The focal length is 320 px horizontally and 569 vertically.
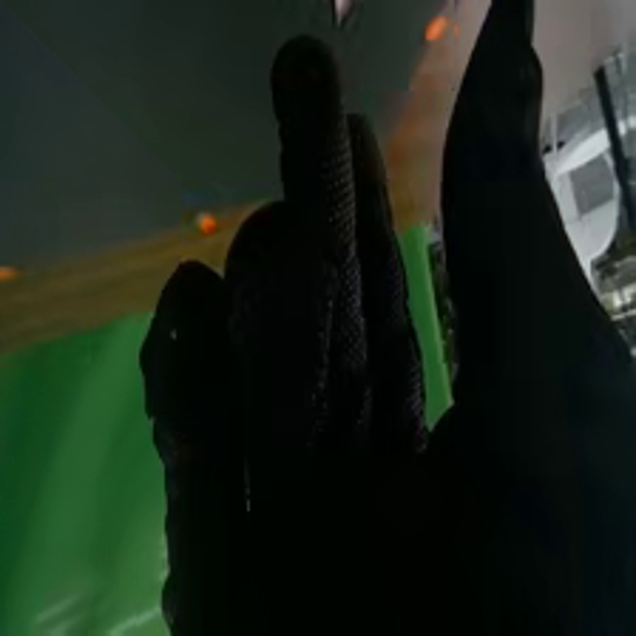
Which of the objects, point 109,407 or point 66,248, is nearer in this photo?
point 66,248

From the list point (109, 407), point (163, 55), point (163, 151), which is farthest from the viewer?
point (109, 407)

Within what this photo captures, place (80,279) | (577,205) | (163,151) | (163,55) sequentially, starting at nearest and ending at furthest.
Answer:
(163,55) < (163,151) < (80,279) < (577,205)

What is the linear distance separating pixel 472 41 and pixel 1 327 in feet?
1.37

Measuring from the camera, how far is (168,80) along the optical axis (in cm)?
17.0

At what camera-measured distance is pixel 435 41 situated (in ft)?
0.71

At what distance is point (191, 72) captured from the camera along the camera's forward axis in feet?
0.56

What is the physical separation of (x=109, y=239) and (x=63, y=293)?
7.4 cm

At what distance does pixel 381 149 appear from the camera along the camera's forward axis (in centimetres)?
29.5

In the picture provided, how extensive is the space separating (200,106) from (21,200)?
0.11 metres

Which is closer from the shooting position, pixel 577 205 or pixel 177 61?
pixel 177 61

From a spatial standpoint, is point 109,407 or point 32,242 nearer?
point 32,242

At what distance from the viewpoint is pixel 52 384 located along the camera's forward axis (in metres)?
0.35

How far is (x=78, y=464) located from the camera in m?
0.36

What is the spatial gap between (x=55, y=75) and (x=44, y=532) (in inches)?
13.36

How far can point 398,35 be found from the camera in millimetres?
202

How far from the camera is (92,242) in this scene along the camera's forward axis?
0.24 metres

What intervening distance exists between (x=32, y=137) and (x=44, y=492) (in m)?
0.29

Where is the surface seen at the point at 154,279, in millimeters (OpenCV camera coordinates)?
(-168, -21, 322)

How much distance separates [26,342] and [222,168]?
250 mm

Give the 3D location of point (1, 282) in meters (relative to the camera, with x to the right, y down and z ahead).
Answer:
(-0.242, -0.014, 0.241)

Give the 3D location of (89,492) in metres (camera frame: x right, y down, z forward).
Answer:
(-0.267, 0.115, 0.367)

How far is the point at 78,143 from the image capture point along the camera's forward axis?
178mm
